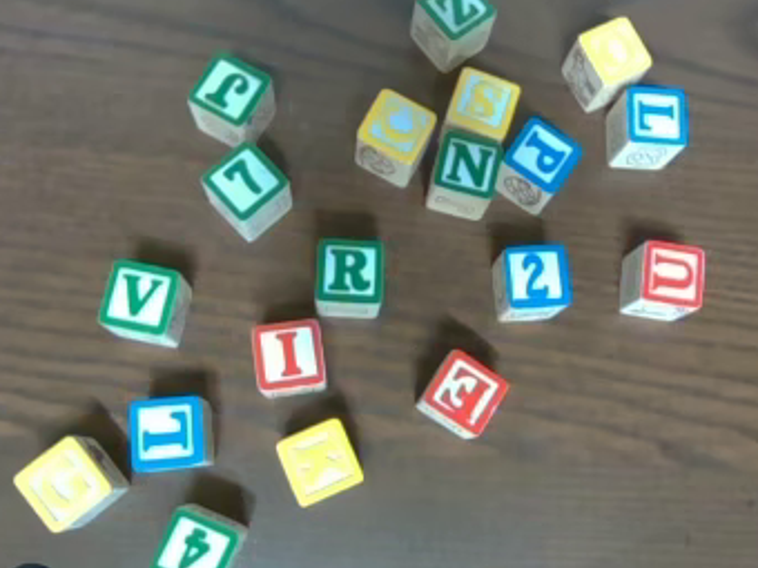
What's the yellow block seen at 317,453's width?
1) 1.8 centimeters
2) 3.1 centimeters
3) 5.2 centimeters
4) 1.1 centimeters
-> 2
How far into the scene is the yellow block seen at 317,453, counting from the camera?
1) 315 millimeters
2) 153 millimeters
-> 1
